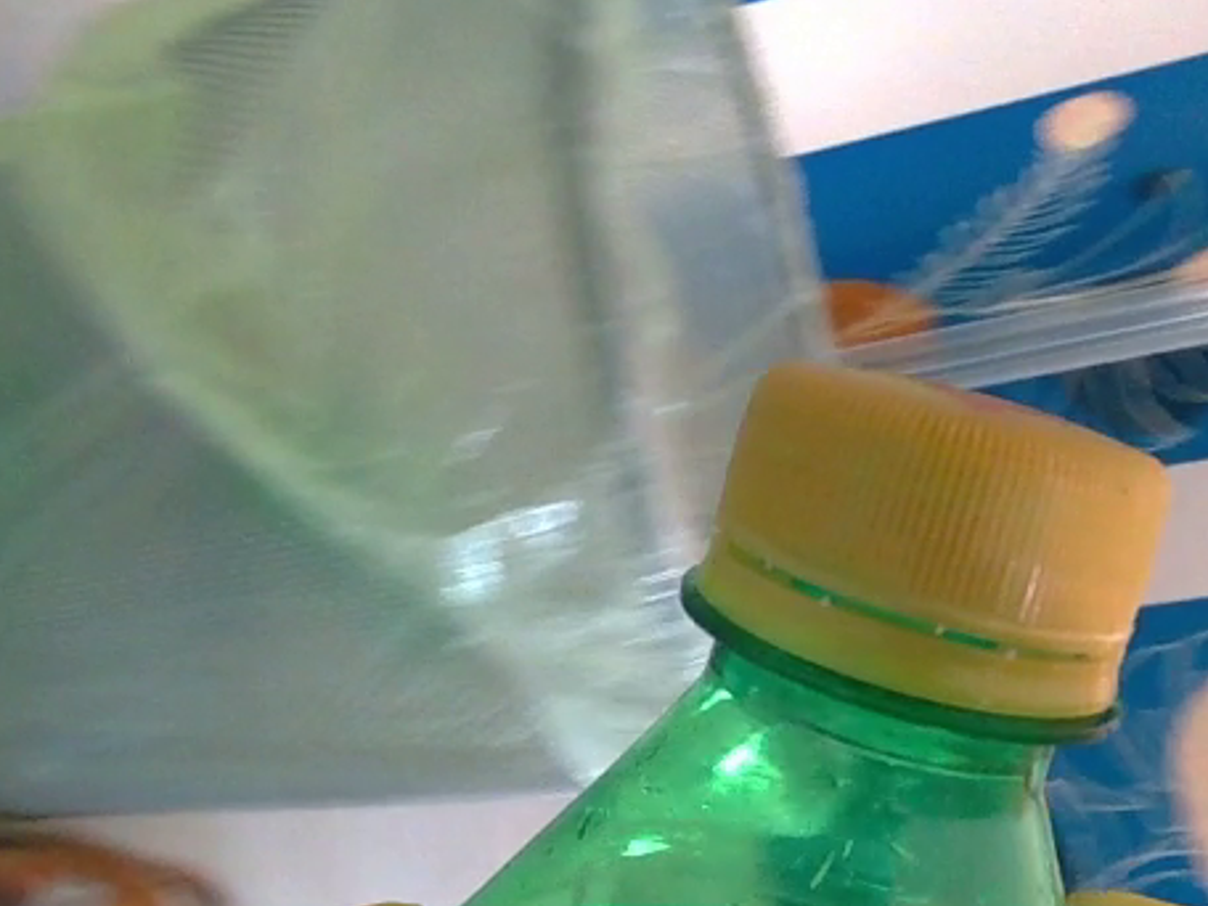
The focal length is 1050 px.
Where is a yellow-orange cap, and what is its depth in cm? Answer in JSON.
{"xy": [925, 552], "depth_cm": 7.3}
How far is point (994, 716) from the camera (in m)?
0.075
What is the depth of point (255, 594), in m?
0.218
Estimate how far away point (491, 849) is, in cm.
66.4
